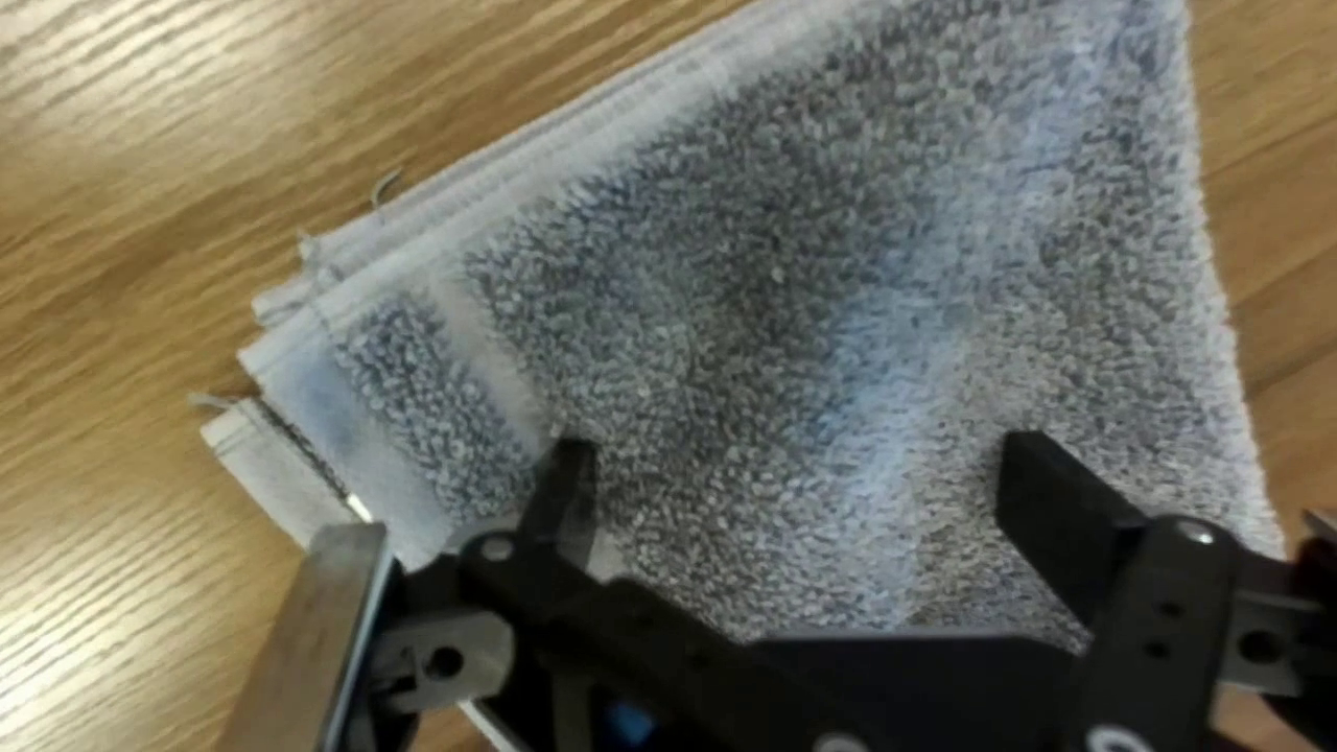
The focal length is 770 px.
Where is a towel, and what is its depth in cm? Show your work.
Pixel: (828, 259)
Endpoints: (260, 322), (1226, 322)
Apparent span = 1226 - 260 = 966 px
Physical span ≈ 20.0 cm
Distance from the camera = focal length * physical span / apparent span = 770 * 20.0 / 966 = 15.9 cm
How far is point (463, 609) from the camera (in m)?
0.107
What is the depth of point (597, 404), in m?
0.156
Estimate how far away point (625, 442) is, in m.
0.159
